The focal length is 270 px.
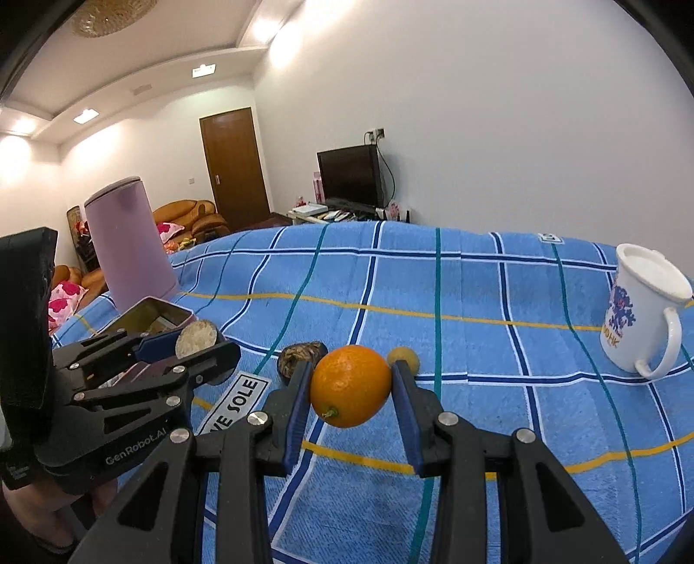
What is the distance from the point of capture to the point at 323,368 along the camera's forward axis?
0.357 feet

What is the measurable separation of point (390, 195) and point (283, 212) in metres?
2.517

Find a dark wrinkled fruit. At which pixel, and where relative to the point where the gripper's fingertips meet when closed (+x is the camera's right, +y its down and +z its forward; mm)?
(302,354), offset (-39, 7, 77)

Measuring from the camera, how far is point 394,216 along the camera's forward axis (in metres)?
1.571

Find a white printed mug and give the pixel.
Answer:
(642,308)

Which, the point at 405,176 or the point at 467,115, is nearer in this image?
the point at 467,115

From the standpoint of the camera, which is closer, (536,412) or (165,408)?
(165,408)

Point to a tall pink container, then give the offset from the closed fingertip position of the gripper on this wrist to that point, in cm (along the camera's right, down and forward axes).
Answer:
[130,243], offset (-35.0, -12.5, 18.0)

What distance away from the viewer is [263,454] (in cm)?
6.4

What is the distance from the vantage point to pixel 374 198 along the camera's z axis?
1.706 m

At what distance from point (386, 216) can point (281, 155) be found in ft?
7.756

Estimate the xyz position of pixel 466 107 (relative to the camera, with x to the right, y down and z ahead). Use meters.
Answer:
(0.575, -0.945, 0.969)

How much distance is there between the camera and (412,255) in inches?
11.98

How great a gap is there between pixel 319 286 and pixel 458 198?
4.172 ft

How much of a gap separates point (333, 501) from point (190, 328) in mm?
143

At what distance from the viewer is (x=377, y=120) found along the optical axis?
151.9 centimetres

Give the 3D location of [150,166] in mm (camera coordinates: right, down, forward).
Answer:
(-3073, -2030, 2846)

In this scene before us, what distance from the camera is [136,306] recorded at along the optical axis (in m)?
0.279

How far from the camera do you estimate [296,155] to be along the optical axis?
2.729 metres

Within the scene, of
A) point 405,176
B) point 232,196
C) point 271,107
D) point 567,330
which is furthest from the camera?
point 232,196

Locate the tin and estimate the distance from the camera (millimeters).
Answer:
(154, 315), 307 millimeters
